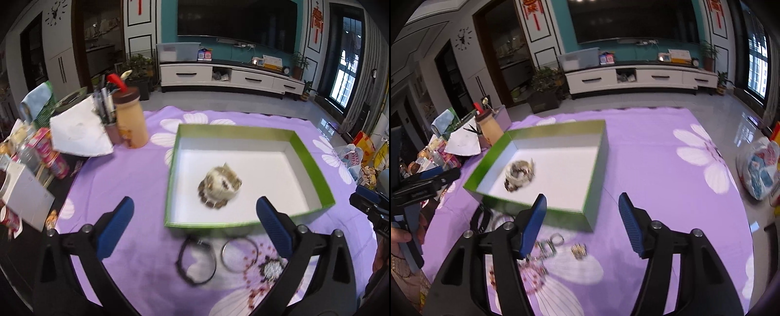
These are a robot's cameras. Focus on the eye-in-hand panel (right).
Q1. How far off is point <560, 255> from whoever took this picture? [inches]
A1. The depth is 7.4 in.

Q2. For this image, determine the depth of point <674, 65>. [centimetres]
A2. I'd estimate 125.4 cm.

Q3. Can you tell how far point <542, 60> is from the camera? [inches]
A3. I'd estimate 68.0 in.

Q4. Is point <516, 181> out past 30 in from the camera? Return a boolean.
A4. False

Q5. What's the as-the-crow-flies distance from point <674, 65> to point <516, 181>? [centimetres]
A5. Straight line: 191.4 cm.

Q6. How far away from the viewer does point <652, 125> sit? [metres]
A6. 0.374 m, roughly.

